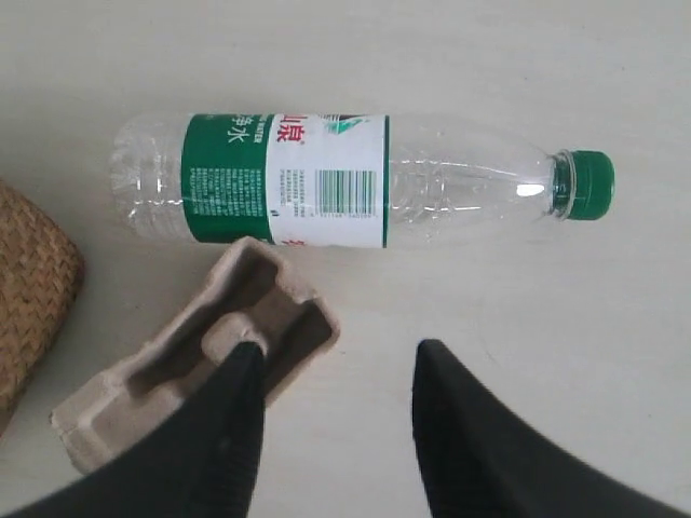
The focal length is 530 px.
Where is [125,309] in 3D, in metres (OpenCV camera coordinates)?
(-0.118, 0.039, 0.290)

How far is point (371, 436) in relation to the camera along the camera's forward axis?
10.62 inches

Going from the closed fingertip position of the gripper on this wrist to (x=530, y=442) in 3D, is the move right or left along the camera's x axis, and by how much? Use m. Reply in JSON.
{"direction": "right", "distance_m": 0.028}

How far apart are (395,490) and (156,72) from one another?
0.261 meters

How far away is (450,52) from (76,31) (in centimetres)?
21.9

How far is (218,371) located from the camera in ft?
0.326

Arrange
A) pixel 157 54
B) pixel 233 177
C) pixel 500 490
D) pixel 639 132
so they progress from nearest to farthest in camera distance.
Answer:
1. pixel 500 490
2. pixel 233 177
3. pixel 639 132
4. pixel 157 54

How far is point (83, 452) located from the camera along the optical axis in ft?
0.756

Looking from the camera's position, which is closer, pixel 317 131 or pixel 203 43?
pixel 317 131

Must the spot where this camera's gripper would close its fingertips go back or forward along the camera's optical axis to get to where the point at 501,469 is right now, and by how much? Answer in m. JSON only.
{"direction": "back", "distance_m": 0.050}

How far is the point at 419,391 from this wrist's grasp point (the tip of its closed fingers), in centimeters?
1.8

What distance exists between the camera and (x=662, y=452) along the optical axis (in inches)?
10.17

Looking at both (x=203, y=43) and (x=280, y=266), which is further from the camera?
(x=203, y=43)

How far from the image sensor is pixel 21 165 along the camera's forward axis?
30.7cm

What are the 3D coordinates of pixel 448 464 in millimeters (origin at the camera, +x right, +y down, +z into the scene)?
(18, 39, 92)

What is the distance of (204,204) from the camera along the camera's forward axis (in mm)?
234

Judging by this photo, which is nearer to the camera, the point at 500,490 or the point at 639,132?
the point at 500,490

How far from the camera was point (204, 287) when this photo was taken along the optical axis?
242mm

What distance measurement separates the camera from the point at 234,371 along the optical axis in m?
0.099

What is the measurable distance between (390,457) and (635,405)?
0.402 feet

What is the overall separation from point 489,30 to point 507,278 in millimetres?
138

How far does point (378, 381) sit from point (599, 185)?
14.1 cm

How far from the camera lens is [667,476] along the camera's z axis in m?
0.257

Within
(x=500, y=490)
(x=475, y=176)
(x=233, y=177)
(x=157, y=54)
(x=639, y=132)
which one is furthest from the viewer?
(x=157, y=54)

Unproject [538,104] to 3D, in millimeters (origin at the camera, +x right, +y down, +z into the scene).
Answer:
(105, -71, 289)

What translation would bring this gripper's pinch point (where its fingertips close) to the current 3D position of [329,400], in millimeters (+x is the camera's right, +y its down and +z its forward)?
(-6, 53, 154)

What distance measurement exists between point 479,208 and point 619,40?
0.129m
